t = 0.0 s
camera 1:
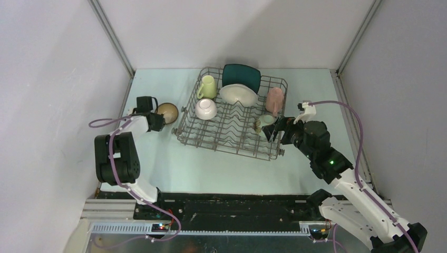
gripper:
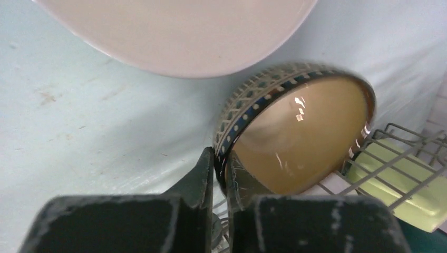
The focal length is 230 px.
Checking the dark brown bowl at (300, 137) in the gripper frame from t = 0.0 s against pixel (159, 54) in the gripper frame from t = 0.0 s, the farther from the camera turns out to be the dark brown bowl at (300, 137) in the gripper frame from t = 0.0 s.
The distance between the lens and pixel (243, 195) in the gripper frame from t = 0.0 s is 0.075 m.
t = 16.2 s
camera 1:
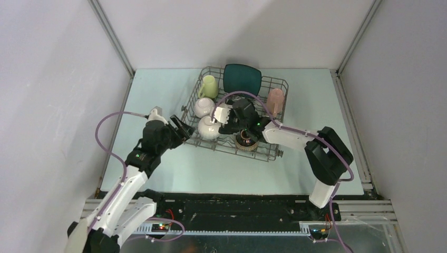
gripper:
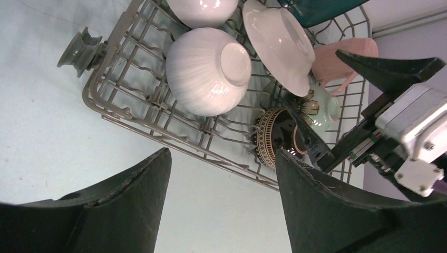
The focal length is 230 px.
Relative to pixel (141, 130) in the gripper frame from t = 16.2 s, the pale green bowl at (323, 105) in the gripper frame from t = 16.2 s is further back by 0.151 m.
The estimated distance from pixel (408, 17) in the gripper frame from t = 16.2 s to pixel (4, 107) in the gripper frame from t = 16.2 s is 1.000 m.
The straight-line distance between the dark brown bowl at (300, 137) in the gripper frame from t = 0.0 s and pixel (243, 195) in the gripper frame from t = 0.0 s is 0.119 m.
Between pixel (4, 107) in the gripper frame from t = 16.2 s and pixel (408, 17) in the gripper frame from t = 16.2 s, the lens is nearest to pixel (4, 107) in the gripper frame from t = 16.2 s.
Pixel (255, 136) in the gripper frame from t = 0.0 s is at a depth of 0.173 m.
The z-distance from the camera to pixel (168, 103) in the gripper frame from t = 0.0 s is 0.156 m.
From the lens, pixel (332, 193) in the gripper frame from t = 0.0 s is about 0.255 m away.
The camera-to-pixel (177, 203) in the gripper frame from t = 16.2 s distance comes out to 0.305 m.
